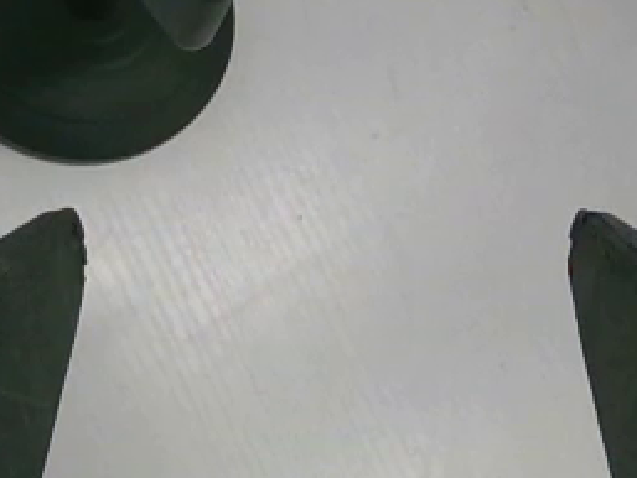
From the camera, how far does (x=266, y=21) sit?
0.382 meters

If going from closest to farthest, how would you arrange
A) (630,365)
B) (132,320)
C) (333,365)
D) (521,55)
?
(630,365), (132,320), (333,365), (521,55)

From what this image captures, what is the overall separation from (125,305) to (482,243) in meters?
0.148

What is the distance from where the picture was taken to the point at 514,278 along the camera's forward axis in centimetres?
41.0

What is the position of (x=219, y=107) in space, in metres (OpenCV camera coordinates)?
(-0.038, -0.051, 0.372)

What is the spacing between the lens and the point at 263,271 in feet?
1.223

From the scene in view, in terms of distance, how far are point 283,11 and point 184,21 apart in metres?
0.199

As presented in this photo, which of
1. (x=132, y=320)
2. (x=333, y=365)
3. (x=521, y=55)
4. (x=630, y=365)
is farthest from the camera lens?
(x=521, y=55)

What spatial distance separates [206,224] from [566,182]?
162 millimetres

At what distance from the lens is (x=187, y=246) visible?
36.3 cm

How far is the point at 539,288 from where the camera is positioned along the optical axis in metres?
0.414

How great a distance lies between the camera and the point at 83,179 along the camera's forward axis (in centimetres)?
35.2

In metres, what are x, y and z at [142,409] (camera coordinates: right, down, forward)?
(-0.062, 0.059, 0.353)

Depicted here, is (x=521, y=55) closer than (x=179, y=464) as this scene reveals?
No

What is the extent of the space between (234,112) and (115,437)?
0.412 ft

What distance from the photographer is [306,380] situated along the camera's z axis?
37.5 centimetres

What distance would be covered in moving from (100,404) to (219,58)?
0.434 feet

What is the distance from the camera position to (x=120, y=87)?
0.348 metres

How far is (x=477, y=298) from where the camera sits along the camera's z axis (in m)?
0.403

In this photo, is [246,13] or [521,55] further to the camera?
[521,55]

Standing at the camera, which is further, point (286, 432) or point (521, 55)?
point (521, 55)

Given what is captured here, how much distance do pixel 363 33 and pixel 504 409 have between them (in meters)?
0.164

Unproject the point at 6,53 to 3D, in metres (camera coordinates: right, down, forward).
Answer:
(-0.109, -0.065, 0.335)
